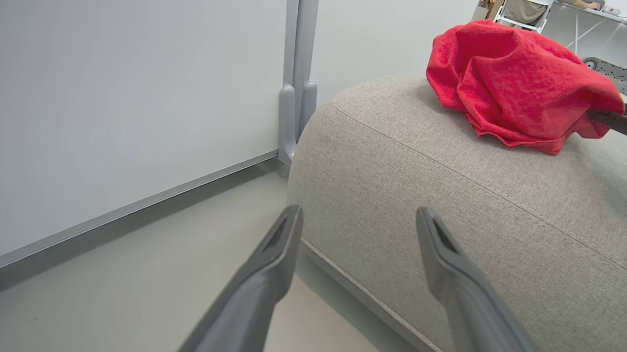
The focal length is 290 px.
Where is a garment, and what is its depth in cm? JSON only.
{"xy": [519, 82], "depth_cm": 28.0}
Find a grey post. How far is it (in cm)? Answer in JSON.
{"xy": [295, 87], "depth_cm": 65.0}
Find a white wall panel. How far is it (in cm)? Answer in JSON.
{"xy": [124, 117], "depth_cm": 40.4}
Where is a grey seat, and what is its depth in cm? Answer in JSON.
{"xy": [502, 232], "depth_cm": 27.0}
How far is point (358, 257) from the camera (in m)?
0.381
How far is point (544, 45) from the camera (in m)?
0.327
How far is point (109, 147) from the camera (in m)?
0.407
